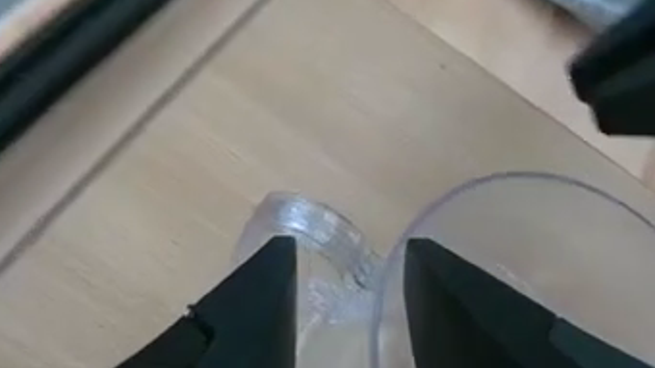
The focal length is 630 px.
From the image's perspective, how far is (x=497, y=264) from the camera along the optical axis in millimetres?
208

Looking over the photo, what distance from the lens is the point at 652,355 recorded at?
21.1cm

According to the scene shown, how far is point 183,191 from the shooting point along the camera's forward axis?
0.188 metres

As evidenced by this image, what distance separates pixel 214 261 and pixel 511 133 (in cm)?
11.7

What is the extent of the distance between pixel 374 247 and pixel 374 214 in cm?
1.1

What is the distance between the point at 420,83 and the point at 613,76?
89 millimetres

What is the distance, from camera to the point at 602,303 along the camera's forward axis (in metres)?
0.213

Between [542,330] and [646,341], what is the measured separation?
0.539 feet

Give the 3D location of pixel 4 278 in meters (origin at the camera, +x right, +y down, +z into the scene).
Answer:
(-0.088, 0.026, 0.166)

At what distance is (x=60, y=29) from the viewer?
0.226 meters

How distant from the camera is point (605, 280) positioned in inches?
8.53

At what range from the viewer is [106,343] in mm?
167

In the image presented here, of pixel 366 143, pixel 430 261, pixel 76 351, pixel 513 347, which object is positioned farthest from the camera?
pixel 366 143

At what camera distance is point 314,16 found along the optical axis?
22.5 centimetres

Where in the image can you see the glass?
(561,249)

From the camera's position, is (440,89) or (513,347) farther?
(440,89)

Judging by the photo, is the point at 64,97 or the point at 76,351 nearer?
the point at 76,351

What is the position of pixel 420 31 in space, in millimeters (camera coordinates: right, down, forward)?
(35, -58, 236)
